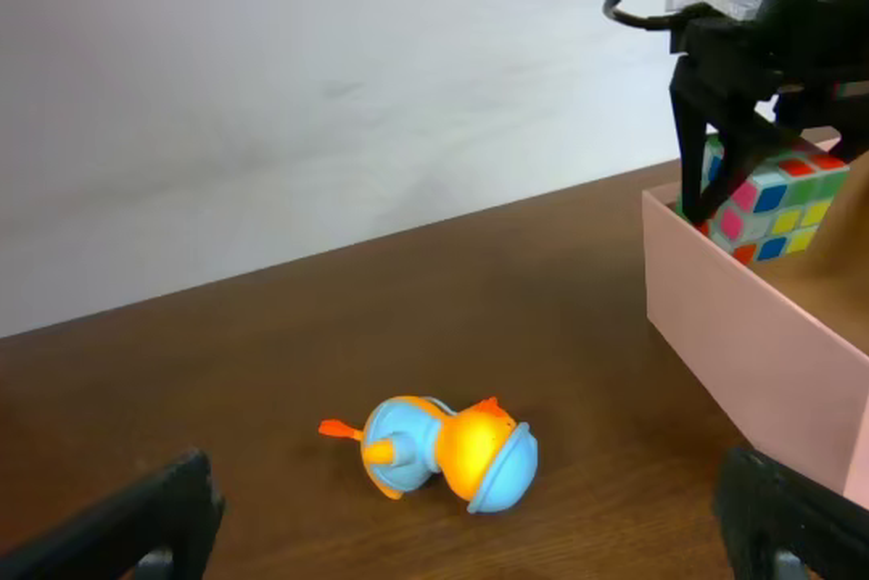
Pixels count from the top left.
### Suppose the blue-orange duck toy and the multicoloured plastic puzzle cube at (765, 224) swapped spots. In the image, which side of the multicoloured plastic puzzle cube at (765, 224) would the blue-orange duck toy then be on: right or left?
Right

### If a push sent the multicoloured plastic puzzle cube at (765, 224) sliding toward the blue-orange duck toy, which direction would it head from the camera's viewpoint, right or left?
Left

### If the robot must leave behind whichever item appears nearer the bottom of the photo, which of the blue-orange duck toy or the multicoloured plastic puzzle cube at (765, 224) does it take?
The multicoloured plastic puzzle cube

